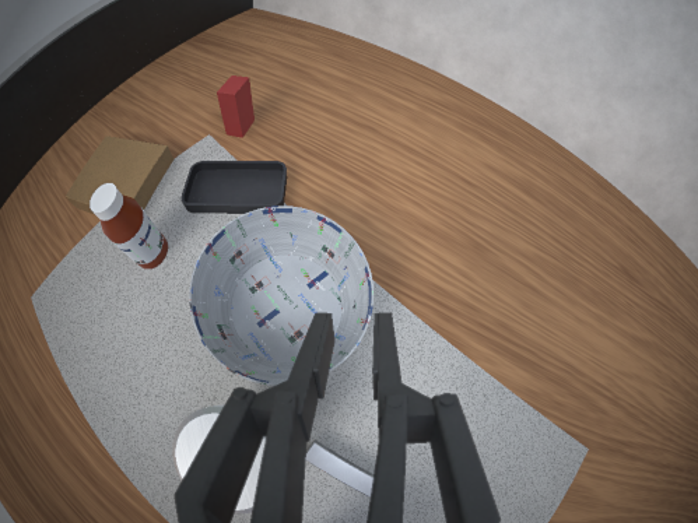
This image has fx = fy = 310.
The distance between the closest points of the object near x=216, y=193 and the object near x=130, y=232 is 4 cm.
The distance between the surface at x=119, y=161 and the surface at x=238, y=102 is 18 cm.
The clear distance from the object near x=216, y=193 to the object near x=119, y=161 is 4 cm.
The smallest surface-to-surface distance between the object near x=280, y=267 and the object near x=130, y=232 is 7 cm.
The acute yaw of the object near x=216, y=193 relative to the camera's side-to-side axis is 1 degree.
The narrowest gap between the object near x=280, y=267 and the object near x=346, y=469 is 6 cm.
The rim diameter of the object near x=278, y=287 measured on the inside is 15 cm.
